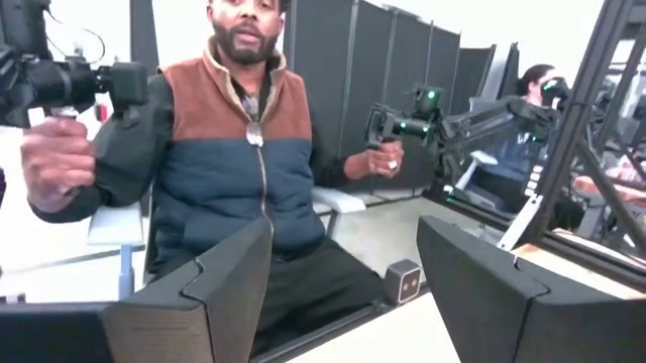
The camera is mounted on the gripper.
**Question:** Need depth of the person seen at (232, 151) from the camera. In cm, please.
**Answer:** approximately 73.5 centimetres

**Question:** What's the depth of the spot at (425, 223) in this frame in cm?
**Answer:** approximately 10.1 centimetres

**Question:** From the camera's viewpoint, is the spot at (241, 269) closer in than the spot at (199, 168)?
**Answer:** yes

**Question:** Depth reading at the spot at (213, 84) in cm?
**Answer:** approximately 71.4 centimetres

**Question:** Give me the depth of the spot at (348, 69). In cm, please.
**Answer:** approximately 276.6 centimetres

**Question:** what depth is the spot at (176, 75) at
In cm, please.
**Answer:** approximately 69.8 centimetres

